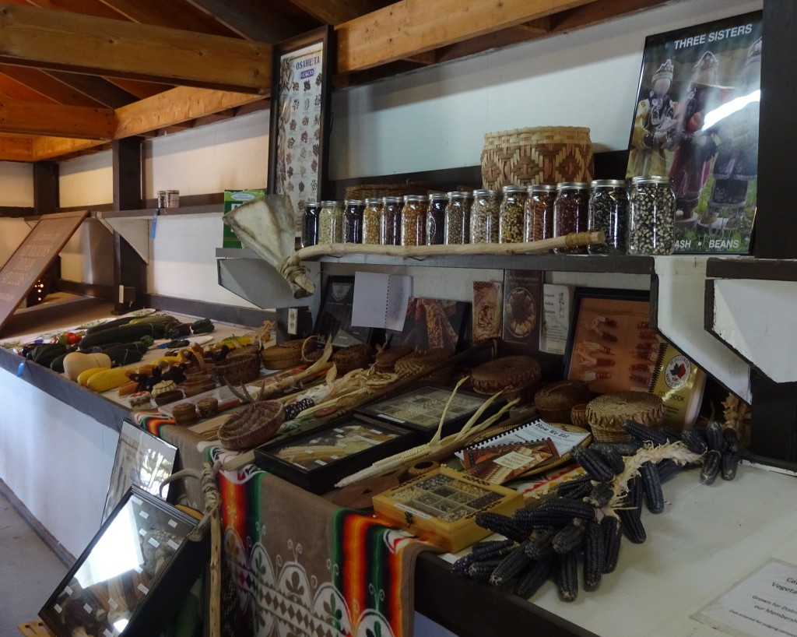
* **depth of the wooden display box at column 445, row 507 (meters):** 2.0
* **closer: the glass jar with beans at column 651, row 216 or the spot at column 33, row 54:** glass jar with beans at column 651, row 216
* **estimated 3D distance, the lidded woven basket at column 536, row 156 to the framed display case at column 332, row 451 (meters):** 0.9
